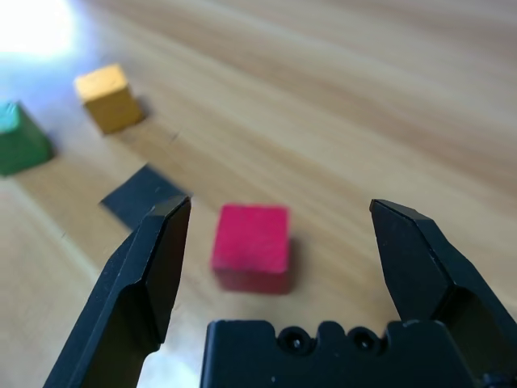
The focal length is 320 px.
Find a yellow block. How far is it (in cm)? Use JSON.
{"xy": [102, 89], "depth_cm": 27.1}
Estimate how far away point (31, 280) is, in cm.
20.8
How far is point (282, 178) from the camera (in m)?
0.245
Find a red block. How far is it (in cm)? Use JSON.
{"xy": [250, 256], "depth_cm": 16.3}
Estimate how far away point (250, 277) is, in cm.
16.8
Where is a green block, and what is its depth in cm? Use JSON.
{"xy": [26, 147], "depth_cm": 25.3}
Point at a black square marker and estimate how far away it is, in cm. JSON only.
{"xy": [146, 189], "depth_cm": 25.0}
